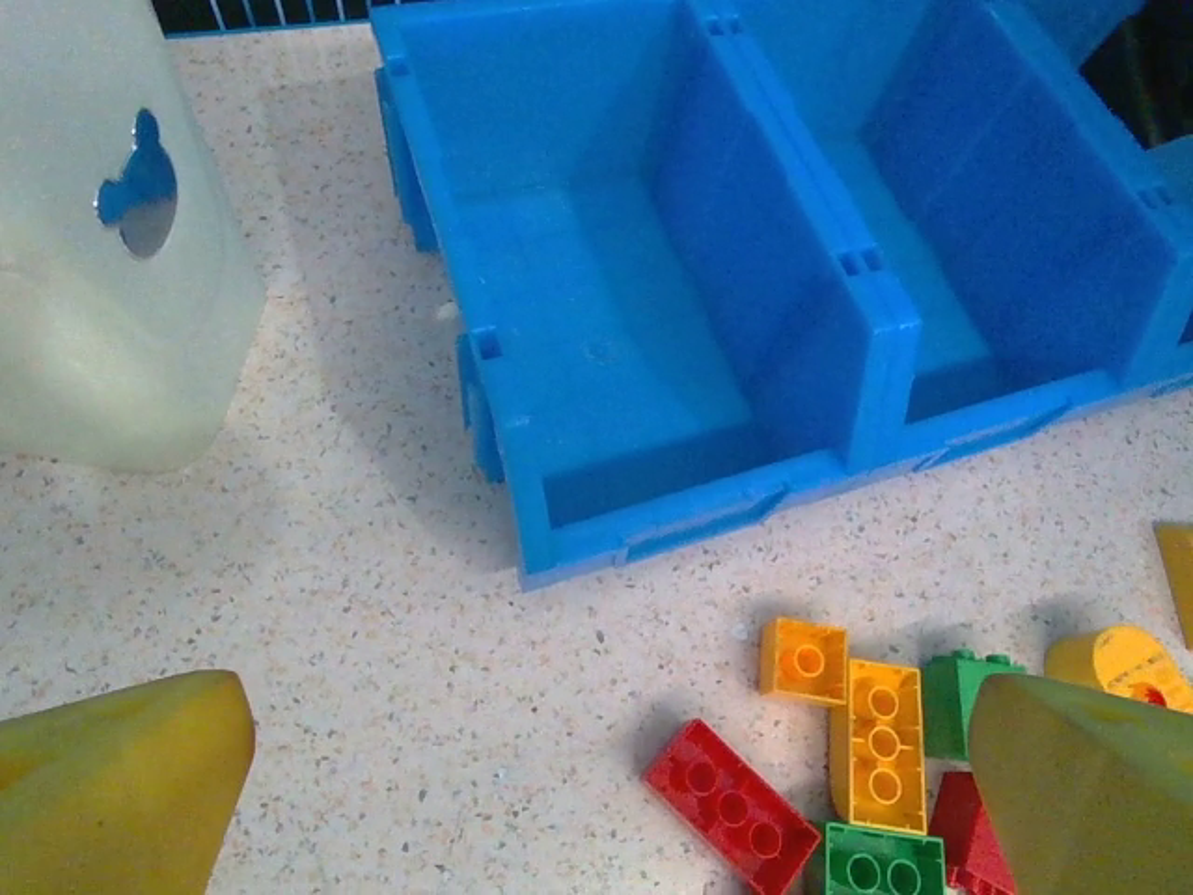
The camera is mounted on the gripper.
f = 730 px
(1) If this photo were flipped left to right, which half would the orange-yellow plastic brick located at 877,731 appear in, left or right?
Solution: left
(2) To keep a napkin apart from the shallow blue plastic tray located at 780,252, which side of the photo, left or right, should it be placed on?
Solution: left
